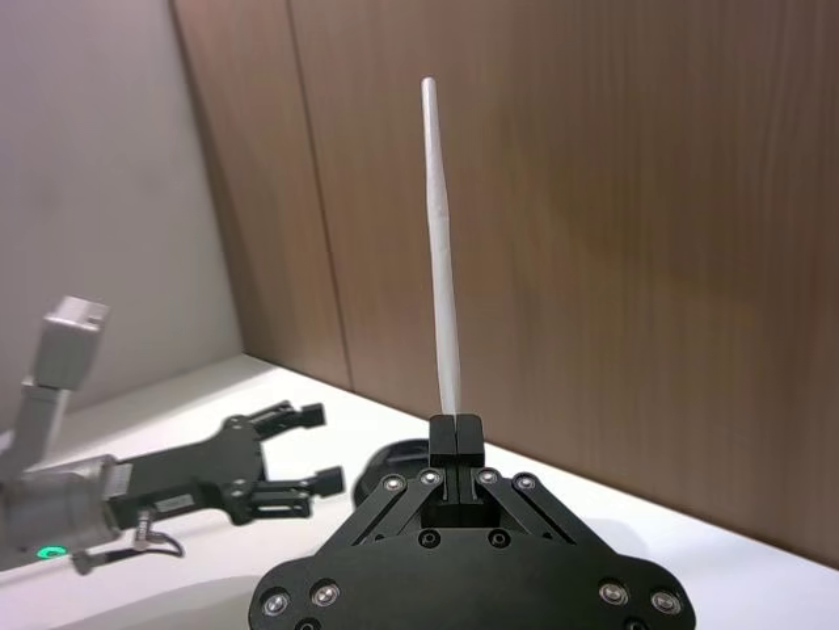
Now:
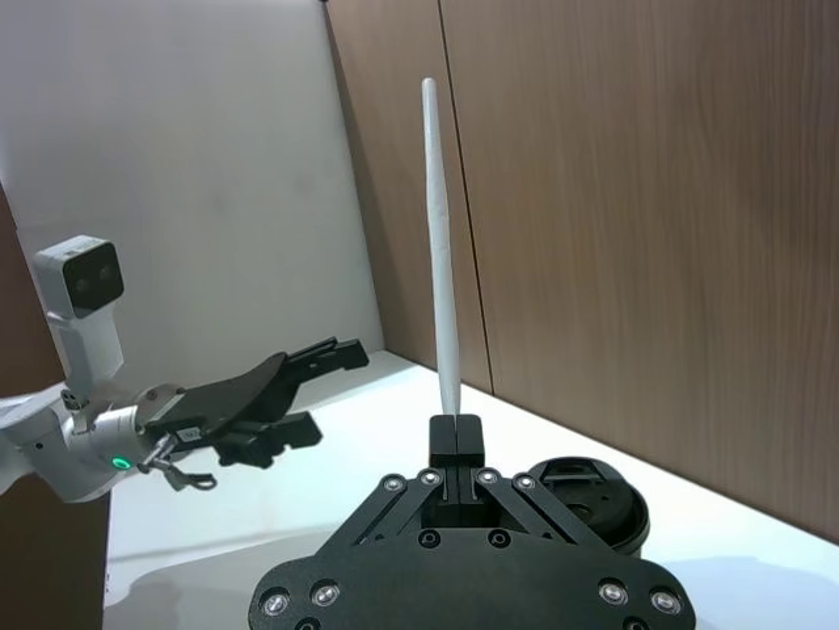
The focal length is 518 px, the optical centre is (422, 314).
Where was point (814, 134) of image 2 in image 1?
[556, 120]
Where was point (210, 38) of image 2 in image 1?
out of view
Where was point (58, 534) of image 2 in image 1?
out of view
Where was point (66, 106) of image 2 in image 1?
out of view
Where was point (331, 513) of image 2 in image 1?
hidden
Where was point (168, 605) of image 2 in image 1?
out of view
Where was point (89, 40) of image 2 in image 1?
out of view
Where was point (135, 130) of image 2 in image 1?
out of view
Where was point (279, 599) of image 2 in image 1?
on the gripper
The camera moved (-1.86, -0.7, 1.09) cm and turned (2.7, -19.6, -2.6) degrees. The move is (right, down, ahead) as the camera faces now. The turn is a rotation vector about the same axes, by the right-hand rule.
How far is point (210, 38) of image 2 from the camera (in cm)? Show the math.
Match in image 1: out of view, so can't triangulate
Estimated depth: about 80.9 cm
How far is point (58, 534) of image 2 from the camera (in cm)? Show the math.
Match in image 1: out of view, so can't triangulate
Estimated depth: about 79.5 cm
